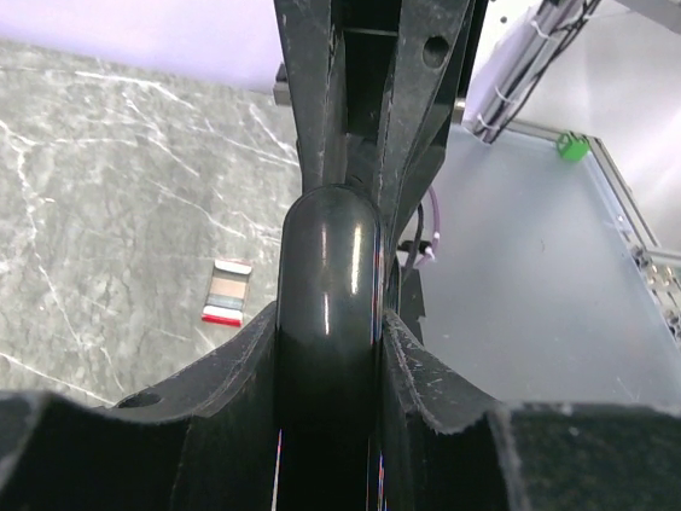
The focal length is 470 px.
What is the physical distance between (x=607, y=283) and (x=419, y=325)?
0.329 meters

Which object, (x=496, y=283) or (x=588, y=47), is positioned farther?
(x=588, y=47)

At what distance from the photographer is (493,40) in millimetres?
678

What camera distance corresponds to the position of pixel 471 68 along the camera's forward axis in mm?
177

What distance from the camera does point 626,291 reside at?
2.182 feet

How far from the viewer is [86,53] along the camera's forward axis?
0.675 m

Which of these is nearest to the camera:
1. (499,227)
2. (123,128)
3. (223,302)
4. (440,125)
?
(440,125)

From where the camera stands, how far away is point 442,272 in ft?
1.910

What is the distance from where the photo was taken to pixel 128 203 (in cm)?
51.8

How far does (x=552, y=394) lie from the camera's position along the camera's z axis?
519mm

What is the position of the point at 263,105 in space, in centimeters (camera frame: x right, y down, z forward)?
(-11.0, -21.6, 68.5)

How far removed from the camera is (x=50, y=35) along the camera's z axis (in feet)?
2.147

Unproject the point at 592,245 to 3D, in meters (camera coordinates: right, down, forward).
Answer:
(0.384, -0.015, 0.706)

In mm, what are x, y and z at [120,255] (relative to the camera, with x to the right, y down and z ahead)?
(-220, 0, 477)

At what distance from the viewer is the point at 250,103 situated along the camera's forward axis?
681 millimetres

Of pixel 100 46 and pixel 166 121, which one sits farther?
pixel 100 46

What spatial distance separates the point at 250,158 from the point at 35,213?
246 mm

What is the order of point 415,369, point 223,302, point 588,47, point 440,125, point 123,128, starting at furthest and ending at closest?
1. point 588,47
2. point 123,128
3. point 223,302
4. point 440,125
5. point 415,369

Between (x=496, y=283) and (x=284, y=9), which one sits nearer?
(x=284, y=9)

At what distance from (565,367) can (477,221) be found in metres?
0.225

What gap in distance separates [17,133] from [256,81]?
1.089 ft

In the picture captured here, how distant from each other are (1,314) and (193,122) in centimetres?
32.5

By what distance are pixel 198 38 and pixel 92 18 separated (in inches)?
5.42
